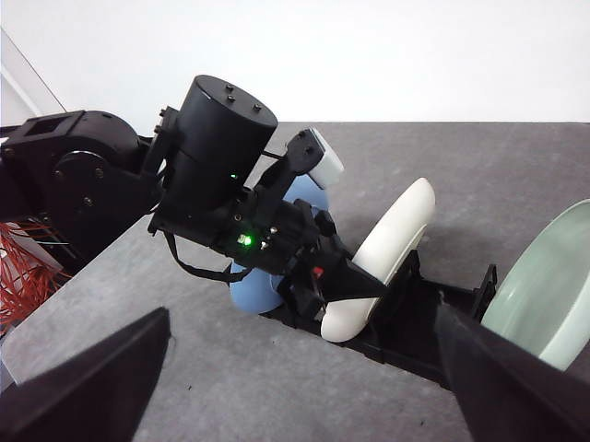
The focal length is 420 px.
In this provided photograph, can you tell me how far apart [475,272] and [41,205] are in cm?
44.4

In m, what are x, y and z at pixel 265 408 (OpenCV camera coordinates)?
(-0.043, 0.214, 0.474)

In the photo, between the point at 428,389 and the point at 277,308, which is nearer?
the point at 428,389

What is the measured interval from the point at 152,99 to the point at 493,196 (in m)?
0.972

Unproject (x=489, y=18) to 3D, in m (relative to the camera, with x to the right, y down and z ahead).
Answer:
(0.269, -0.291, 0.606)

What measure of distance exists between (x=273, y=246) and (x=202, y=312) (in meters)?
0.338

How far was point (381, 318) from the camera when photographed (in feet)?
1.493

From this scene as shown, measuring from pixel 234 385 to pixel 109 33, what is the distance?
0.961 m

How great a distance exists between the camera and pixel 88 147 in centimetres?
26.6

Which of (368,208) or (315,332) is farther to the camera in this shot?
(368,208)

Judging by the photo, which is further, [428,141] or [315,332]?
[428,141]

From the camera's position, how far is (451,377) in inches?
4.50

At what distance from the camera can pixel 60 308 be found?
2.575ft

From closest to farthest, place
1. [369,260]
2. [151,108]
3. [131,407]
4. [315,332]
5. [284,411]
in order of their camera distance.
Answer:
[131,407] → [369,260] → [284,411] → [315,332] → [151,108]

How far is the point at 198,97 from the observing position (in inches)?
10.88

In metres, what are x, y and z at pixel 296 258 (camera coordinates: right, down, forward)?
(-0.005, 0.032, 0.343)

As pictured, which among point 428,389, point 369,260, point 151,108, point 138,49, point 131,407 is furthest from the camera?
point 151,108

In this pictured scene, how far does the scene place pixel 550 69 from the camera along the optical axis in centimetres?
60.6

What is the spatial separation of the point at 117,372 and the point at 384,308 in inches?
15.21

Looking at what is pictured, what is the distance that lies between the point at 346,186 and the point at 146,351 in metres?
0.646

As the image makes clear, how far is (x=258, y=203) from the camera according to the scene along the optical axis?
0.318 m

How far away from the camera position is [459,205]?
1.937 feet

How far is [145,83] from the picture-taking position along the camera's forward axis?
1146mm
